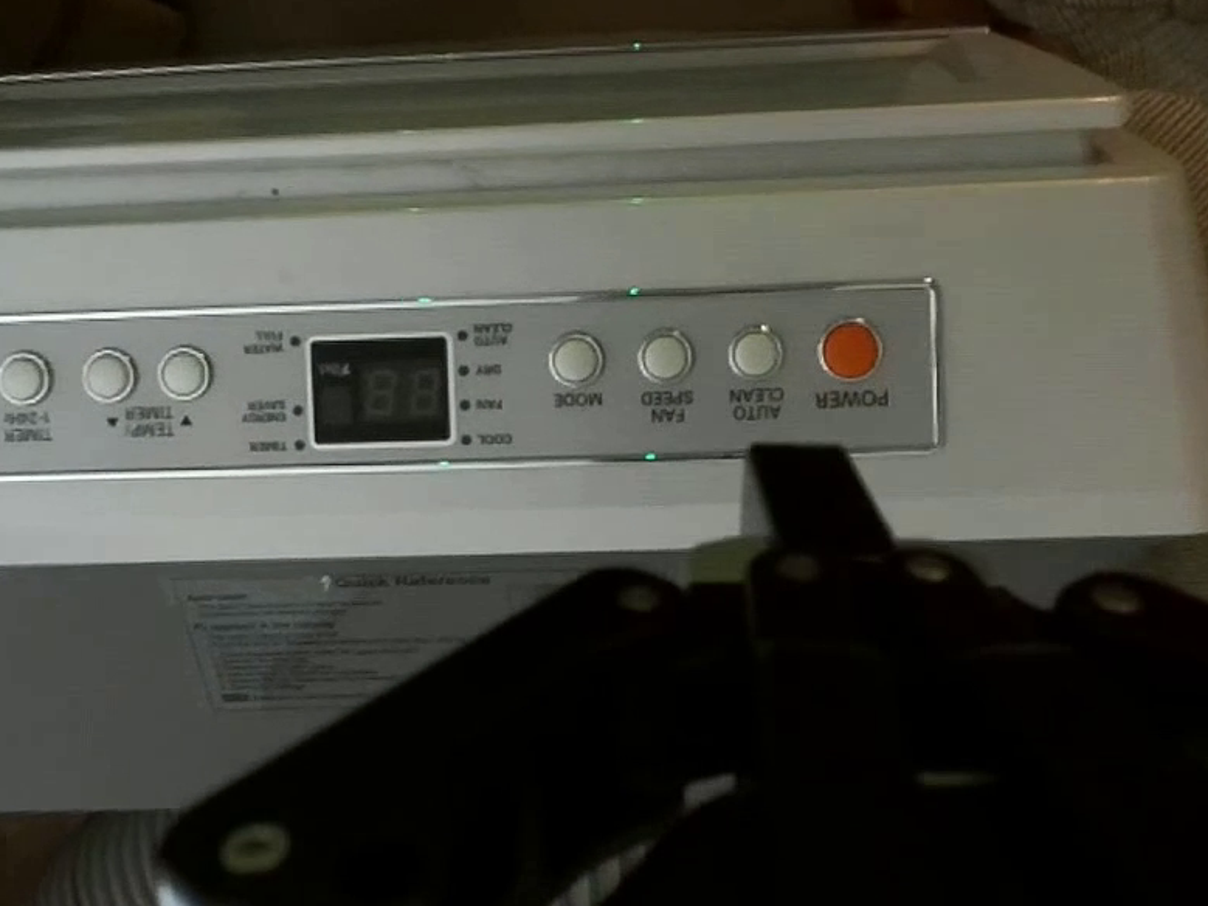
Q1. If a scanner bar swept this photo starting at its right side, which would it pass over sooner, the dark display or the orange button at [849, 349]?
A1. the orange button

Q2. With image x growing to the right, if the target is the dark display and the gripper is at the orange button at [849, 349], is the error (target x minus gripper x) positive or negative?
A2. negative

